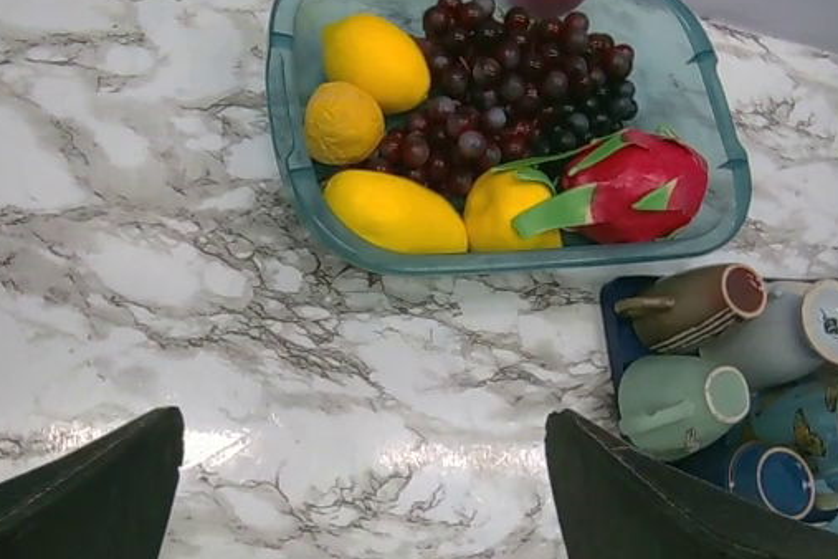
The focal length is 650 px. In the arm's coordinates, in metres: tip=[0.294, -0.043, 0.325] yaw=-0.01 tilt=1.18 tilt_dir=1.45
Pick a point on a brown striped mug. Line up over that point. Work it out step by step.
Brown striped mug: pixel (691, 305)
Where the gripper would land: (262, 499)
Error right in the picture ≈ 0.303 m
Error up in the picture ≈ 0.140 m
Picture right, in the arm's axes = (cos(yaw), sin(yaw)) = (cos(-0.01), sin(-0.01)) = (1.000, -0.010)
Picture up, in the arm's axes = (-sin(yaw), cos(yaw)) = (0.010, 1.000)
Move = error right · picture right + error up · picture up = 0.303 · (1.000, -0.010) + 0.140 · (0.010, 1.000) = (0.304, 0.137) m
Target = tip + move = (0.294, -0.043) + (0.304, 0.137) = (0.598, 0.094) m
Distance to move = √(0.304² + 0.137²) = 0.333 m
Lined up before moving (within 0.02 m)? 0.333 ≥ 0.02, so no
